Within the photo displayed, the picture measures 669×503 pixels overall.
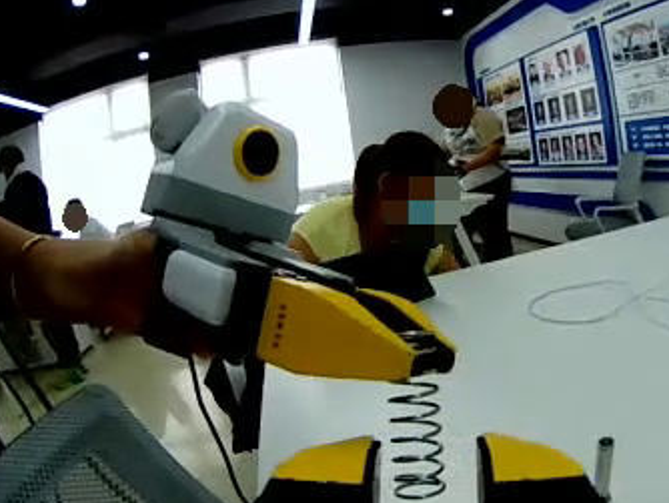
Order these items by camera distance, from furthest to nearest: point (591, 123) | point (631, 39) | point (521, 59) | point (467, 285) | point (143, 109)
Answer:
point (143, 109) > point (521, 59) > point (591, 123) > point (631, 39) > point (467, 285)

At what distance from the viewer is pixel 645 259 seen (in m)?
0.656

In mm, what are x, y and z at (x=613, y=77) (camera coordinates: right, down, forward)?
(1862, -1225, 2249)

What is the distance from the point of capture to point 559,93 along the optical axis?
2910mm

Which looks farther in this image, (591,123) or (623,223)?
(591,123)

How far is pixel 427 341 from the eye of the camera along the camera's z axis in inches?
4.78

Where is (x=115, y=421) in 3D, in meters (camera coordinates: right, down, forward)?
(-0.161, 0.117, 0.252)

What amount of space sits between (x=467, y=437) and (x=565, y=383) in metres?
0.129

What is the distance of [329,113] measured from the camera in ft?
14.873

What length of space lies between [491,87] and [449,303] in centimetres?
405.2

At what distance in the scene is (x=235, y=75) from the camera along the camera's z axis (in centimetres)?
442.9

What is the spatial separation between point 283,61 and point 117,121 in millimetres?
2122

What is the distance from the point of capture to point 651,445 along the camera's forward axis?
241mm

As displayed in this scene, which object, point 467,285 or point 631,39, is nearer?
point 467,285

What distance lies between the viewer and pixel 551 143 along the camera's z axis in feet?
10.529

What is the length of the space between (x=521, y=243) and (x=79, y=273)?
425.9cm

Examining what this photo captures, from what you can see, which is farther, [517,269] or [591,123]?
[591,123]

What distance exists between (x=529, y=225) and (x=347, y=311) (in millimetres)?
4294

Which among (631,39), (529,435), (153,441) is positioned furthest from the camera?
(631,39)

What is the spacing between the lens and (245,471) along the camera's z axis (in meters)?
1.480

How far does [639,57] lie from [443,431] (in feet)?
9.138

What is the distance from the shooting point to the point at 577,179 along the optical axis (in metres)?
2.969

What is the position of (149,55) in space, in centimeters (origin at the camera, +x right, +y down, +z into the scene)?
(-225.1, -217.0, 416.6)
